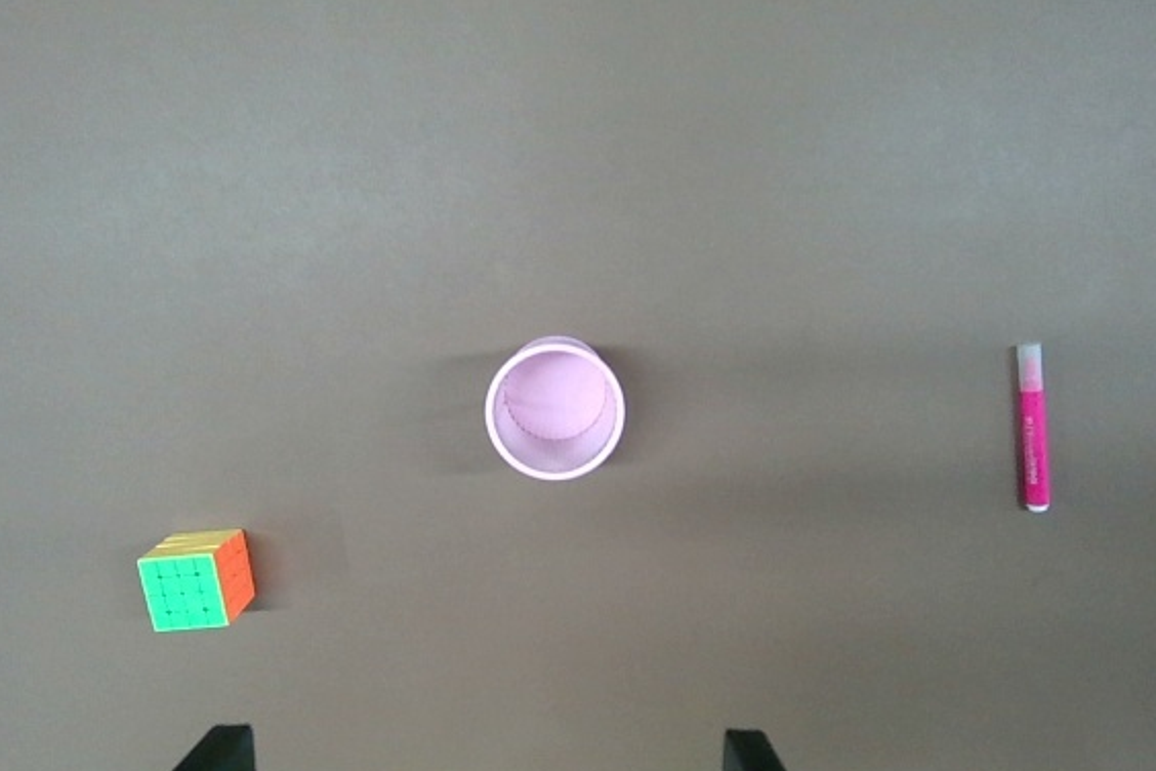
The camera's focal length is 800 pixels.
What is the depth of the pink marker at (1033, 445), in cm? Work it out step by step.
Actual size ≈ 13.1 cm
Edge pixels: (1030, 343), (1036, 511)
Size in pixels = √((1036 - 1030)² + (511 - 343)²) = 168 px
Depth = focal length × actual size / size in pixels = 800 × 13.1 / 168 = 62.4 cm
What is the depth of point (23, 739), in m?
0.707
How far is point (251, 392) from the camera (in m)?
0.620
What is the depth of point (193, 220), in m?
0.586
